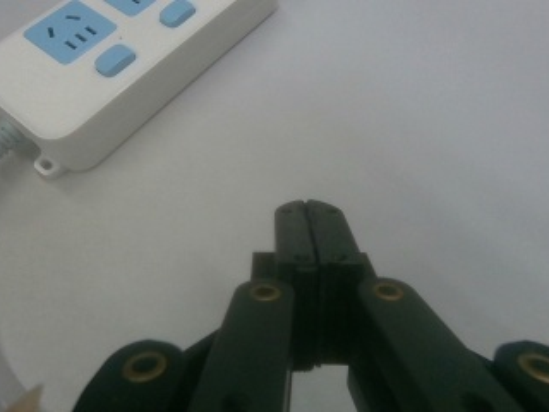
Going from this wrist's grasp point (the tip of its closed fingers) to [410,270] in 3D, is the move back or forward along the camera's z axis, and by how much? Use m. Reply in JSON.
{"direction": "forward", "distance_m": 0.056}

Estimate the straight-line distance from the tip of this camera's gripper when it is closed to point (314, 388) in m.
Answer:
0.075

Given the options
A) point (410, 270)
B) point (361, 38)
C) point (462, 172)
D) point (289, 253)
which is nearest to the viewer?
point (289, 253)

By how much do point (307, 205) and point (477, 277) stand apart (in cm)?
9.9

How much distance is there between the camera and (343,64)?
0.720ft

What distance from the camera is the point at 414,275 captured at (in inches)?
6.61

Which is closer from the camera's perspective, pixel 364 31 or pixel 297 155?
pixel 297 155

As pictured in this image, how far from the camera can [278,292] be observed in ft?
0.244

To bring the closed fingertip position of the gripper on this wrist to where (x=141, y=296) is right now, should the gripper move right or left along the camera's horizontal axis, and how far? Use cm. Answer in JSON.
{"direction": "left", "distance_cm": 6.5}

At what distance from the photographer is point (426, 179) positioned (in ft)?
0.620

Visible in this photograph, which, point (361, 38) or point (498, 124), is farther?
point (361, 38)

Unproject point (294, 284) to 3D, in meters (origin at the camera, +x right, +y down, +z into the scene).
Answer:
(0.004, 0.017, 0.082)

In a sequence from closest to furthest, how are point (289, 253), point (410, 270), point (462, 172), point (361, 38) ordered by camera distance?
point (289, 253) < point (410, 270) < point (462, 172) < point (361, 38)

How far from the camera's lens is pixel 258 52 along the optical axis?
0.724 ft

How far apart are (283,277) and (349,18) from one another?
0.209m

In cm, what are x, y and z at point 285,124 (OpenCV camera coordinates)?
(0.6, -4.4, 20.0)

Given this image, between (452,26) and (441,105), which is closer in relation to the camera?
(441,105)

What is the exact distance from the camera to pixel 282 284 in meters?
0.077

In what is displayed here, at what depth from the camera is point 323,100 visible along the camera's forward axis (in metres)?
0.208

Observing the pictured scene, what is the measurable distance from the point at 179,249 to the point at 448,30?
0.695 feet

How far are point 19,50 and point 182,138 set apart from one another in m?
0.086

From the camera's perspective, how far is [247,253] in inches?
6.68

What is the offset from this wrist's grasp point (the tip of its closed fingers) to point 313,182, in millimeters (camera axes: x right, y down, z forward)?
(11, -18, 74)

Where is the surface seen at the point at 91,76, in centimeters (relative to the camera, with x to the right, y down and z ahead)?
(-8.5, -6.0, 17.2)

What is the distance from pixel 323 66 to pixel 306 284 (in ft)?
0.558

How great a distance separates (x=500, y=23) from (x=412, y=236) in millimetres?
166

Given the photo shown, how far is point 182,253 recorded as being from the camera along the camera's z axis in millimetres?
169
